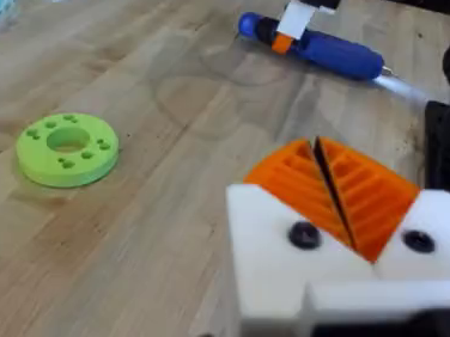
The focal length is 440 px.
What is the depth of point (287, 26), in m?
0.560
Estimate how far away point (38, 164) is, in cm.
37.0
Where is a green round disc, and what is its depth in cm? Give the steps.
Position in the image: (66, 147)
Opposite edges: (17, 150), (117, 150)
Size in pixels = 117 - 17 = 100 px
Physical size ≈ 8.6 cm
Depth = focal length × physical size / size in pixels = 440 × 8.6 / 100 = 37.8 cm
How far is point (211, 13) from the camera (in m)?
0.722
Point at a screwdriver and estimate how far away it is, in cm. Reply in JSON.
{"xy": [338, 55], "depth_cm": 58.1}
